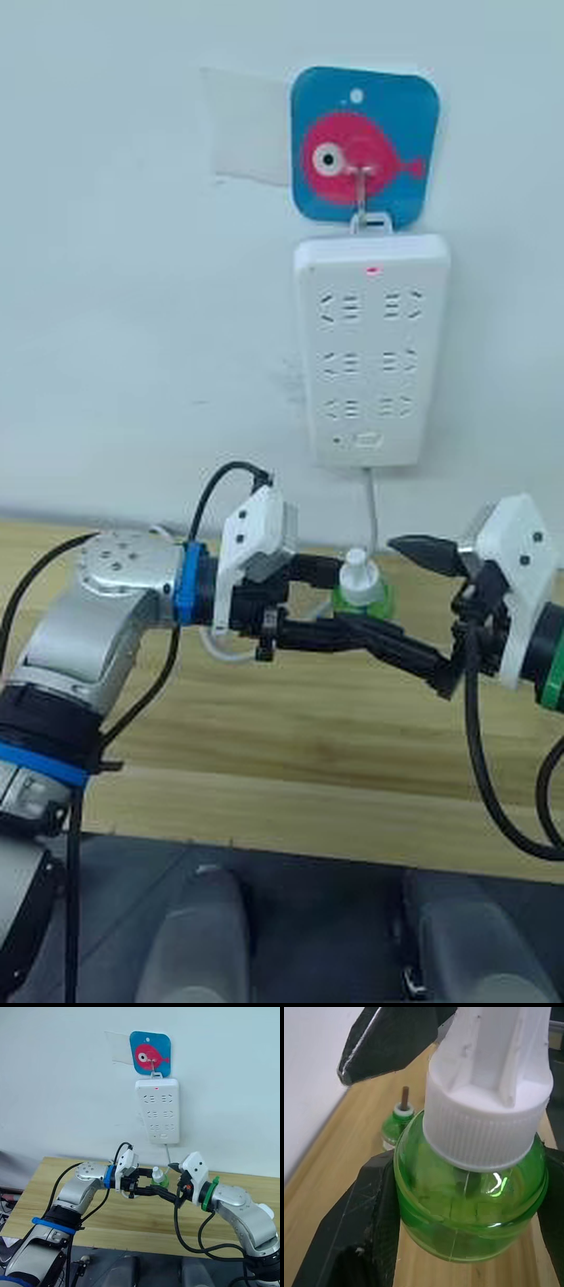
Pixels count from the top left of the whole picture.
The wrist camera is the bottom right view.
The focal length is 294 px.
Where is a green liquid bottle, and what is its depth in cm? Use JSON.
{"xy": [473, 1189], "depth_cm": 6.6}
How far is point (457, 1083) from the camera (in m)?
0.057
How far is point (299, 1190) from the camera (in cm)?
27.1
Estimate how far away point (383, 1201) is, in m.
0.066
